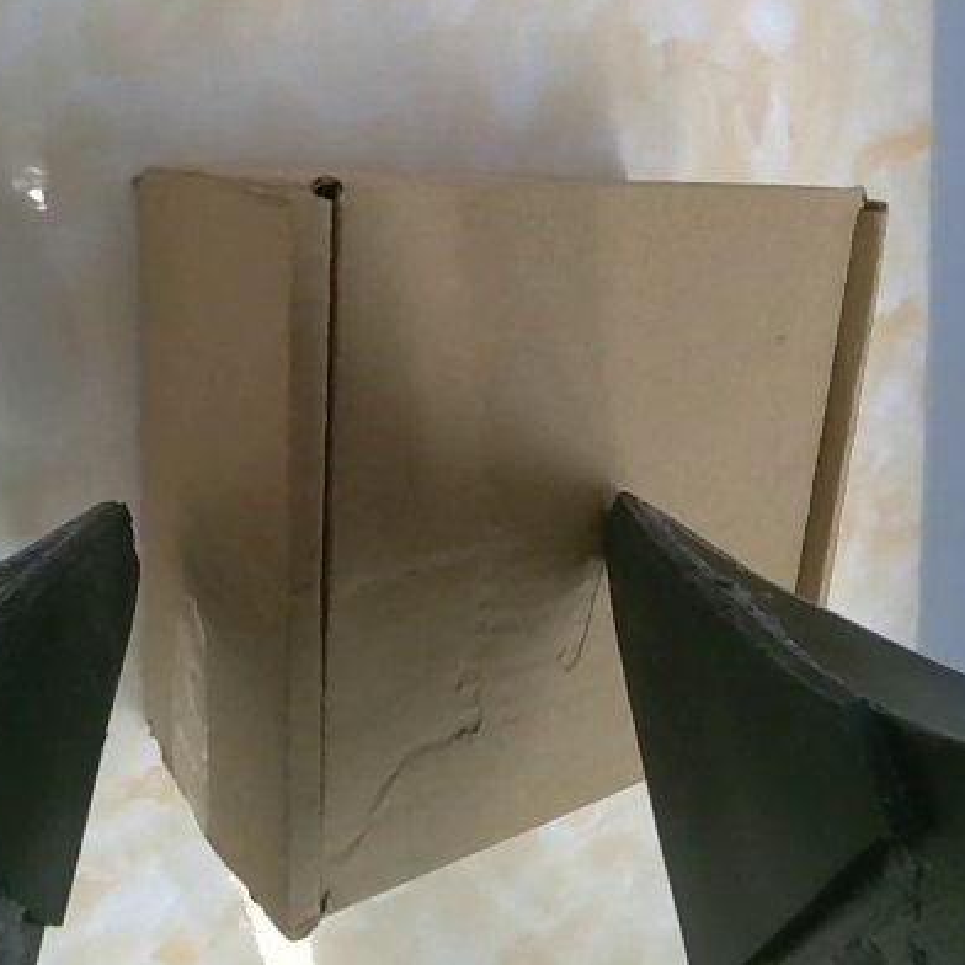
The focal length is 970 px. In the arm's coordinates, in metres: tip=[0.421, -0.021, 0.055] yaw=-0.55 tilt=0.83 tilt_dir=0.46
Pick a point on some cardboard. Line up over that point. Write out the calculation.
Cardboard: at (409, 382)
Spot straight below the gripper: (372, 520)
Offset right in the image ≈ -0.007 m (measured in the arm's xy plane; from this camera angle, the point appears right of the landing spot)
Offset up in the image ≈ 0.026 m
Image right, in the arm's axes = (cos(yaw), sin(yaw)) = (cos(-0.55), sin(-0.55)) = (0.853, -0.523)
Image up, in the arm's axes = (-sin(yaw), cos(yaw)) = (0.523, 0.853)
Move = offset right × image right + offset up × image up = -0.007 × (0.853, -0.523) + 0.026 × (0.523, 0.853) = (0.008, 0.026) m
Target = tip + move = (0.421, -0.021) + (0.008, 0.026) = (0.429, 0.005) m
Length of the move = √(0.008² + 0.026²) = 0.027 m
Lined up before moving (within 0.02 m)? 0.027 ≥ 0.02, so no
